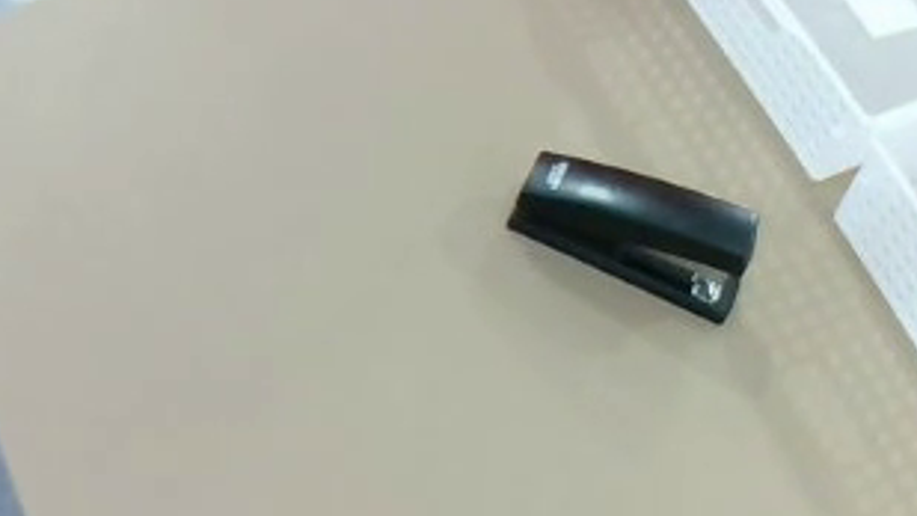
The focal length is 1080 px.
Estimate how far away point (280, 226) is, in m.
0.514
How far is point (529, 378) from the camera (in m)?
0.504
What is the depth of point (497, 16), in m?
0.590
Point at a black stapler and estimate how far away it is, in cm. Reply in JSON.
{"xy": [672, 241], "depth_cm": 49.6}
